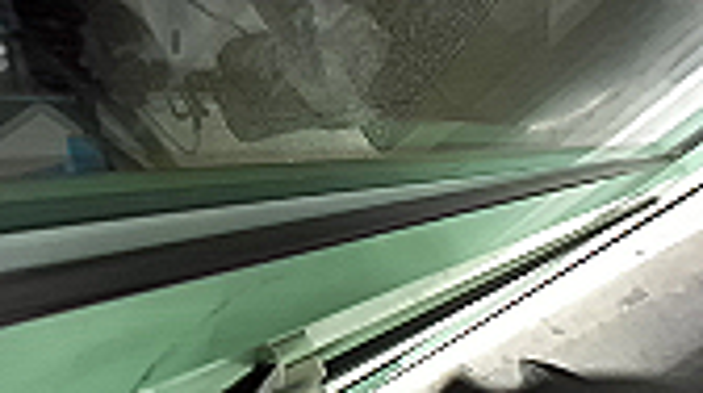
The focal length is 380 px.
(1) How much more distant from the viewpoint is the point at (663,227) than the point at (261,148) in inches? Digits only.
Solution: 24.4
(2) Along the viewing direction, how far away is the point at (169,315) in inches? Digits only.
Solution: 4.7
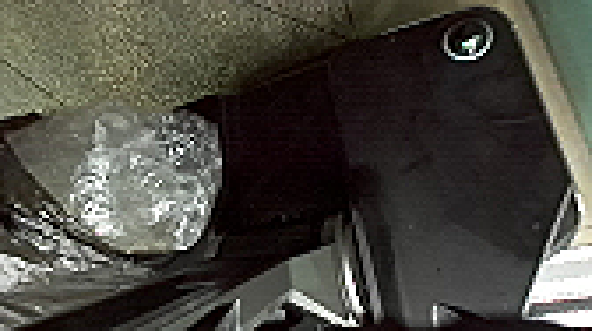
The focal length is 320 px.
(3) How much more distant from the viewpoint is the point at (79,40) than the point at (378,75) in inches? Digits only.
Solution: 20.7
(4) Along the viewing direction, how far away is the point at (294,255) in inches? Digits only.
Solution: 10.6
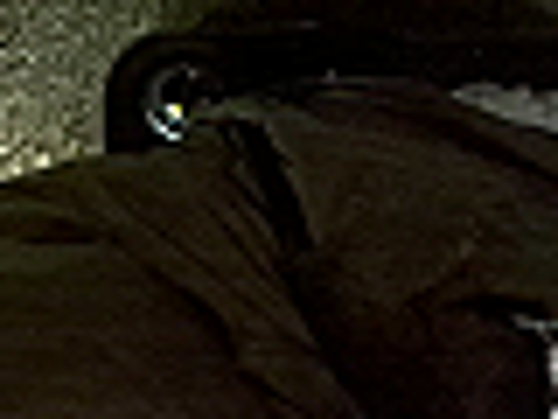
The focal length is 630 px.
(5) How much more distant from the viewpoint is the point at (122,10) than the point at (170,87) in inches? Digits only.
Solution: 11.0
(6) Along the viewing direction, how far away is the point at (408,3) in inches? Digits only.
Solution: 30.0
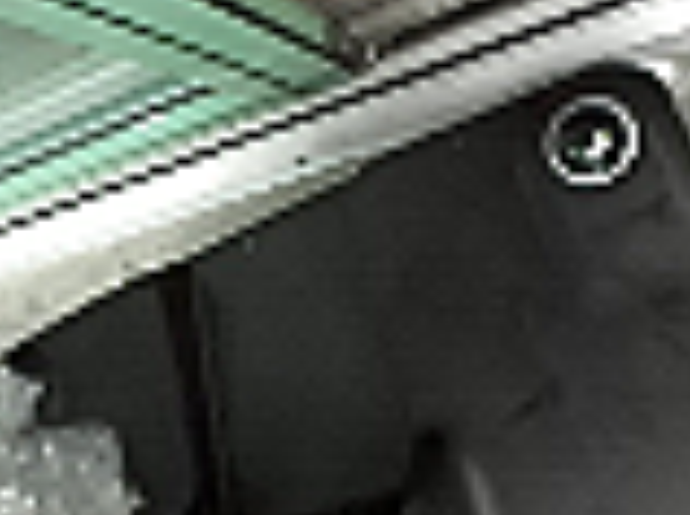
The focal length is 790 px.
(7) How much more distant from the viewpoint is the point at (248,178) than the point at (441,4) in inches? Digits only.
Solution: 5.2
(8) Along the viewing direction, how far away is the point at (144,432) in inches? Digits only.
Solution: 24.9
